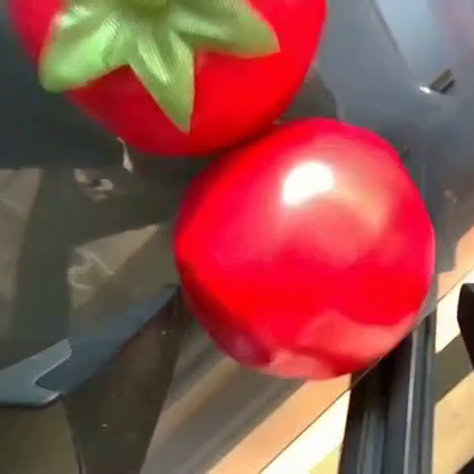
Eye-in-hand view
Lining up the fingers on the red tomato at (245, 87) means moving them 1 in to the left and 2 in up.
